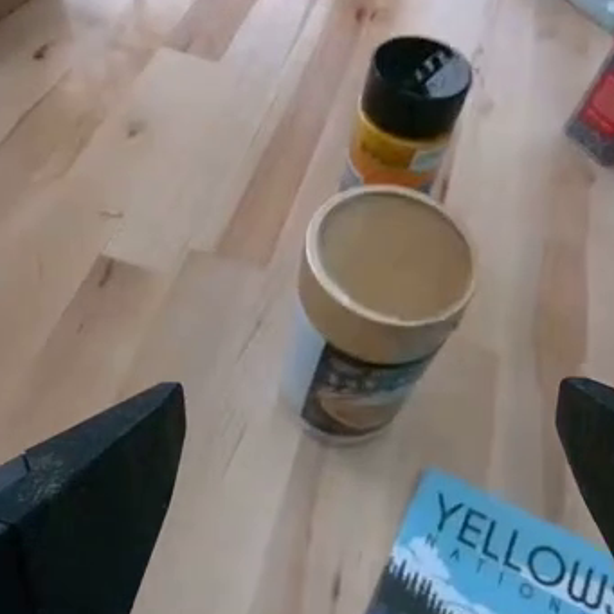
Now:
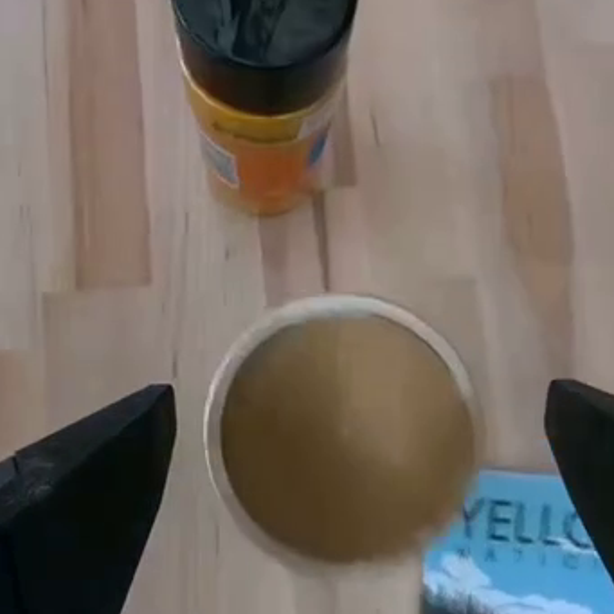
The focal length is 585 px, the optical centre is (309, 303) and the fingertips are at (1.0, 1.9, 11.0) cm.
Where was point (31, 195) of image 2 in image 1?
[211, 195]
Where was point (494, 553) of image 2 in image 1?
[459, 554]
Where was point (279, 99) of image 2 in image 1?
[410, 127]
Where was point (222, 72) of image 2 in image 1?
[386, 98]
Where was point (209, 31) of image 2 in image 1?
[389, 75]
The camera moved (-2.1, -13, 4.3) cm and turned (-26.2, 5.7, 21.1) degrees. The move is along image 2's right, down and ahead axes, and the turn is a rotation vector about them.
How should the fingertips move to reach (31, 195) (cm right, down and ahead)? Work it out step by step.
Match in image 1: (211, 195)
Lens distortion: small
Corrected for the turn = (211, 195) rotated by (26.2, -5.7, -21.1) degrees = (26, -62)
Disparity in y = -62 - 195 = -257 px
Pixels from centre = -62 - 303 = -365 px
Depth = (focal length · move down - pixels from centre · move ahead) / disparity = (585 · (-13) - (-365) · 4.3) / (-257) = (-7605 - (-1569.5)) / (-257) = -6035.5 / (-257) = 23.5 cm
Right of the camera = (x - centre x) · depth / focal length = (31 - 309) · 23.5 / 585 = -11.2 cm
Down from the camera = (y - centre y) · depth / focal length = (195 - 303) · 23.5 / 585 = -4.3 cm
Offset = (right, down, depth) - fingertips = (-11.2, -4.3, 23.5) - (1.0, 1.9, 11.0) = (-12.2, -6.2, 12.5) cm
Between the fingers? no
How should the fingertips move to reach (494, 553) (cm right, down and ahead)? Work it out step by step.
Match in image 1: (459, 554)
Lens distortion: small
Corrected for the turn = (459, 554) rotated by (26.2, -5.7, -21.1) degrees = (418, 222)
Disparity in y = 222 - 553 = -331 px
Pixels from centre = 222 - 303 = -81 px
Depth = (focal length · move down - pixels from centre · move ahead) / disparity = (585 · (-13) - (-81) · 4.3) / (-331) = (-7605 - (-348.3)) / (-331) = -7256.7 / (-331) = 21.9 cm
Right of the camera = (x - centre x) · depth / focal length = (494 - 309) · 21.9 / 585 = 6.9 cm
Down from the camera = (y - centre y) · depth / focal length = (553 - 303) · 21.9 / 585 = 9.4 cm
Offset = (right, down, depth) - fingertips = (6.9, 9.4, 21.9) - (1.0, 1.9, 11.0) = (5.9, 7.5, 10.9) cm
Between the fingers? no
